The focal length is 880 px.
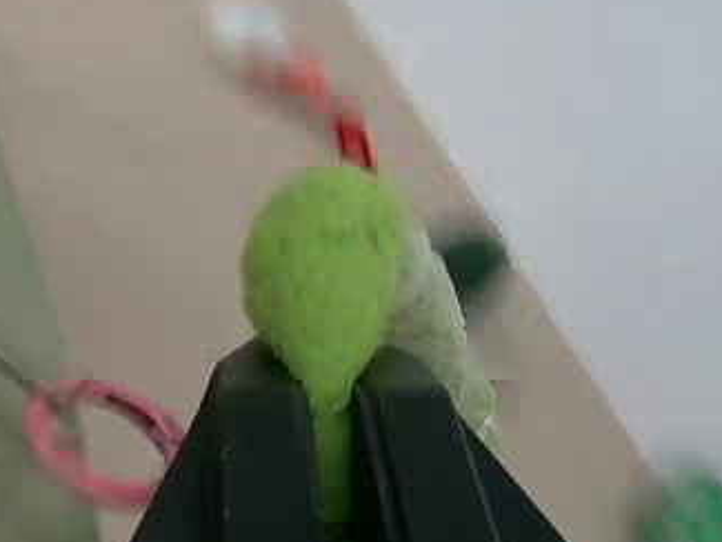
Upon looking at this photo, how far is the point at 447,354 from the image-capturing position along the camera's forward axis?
10.3cm

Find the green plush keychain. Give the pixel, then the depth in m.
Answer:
(329, 269), 0.084 m

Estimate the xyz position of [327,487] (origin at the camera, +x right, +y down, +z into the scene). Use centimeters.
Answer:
(-0.3, 1.9, 7.8)

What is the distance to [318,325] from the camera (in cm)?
8.2

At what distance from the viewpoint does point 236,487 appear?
0.066m

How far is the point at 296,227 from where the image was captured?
0.086 metres

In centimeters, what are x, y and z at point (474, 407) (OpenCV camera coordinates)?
(1.5, 1.8, 12.1)

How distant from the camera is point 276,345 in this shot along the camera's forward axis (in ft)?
0.271

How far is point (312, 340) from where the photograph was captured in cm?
8.2

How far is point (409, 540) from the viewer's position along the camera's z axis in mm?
66

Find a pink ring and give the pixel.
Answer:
[94, 414]

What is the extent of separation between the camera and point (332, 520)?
7.7cm
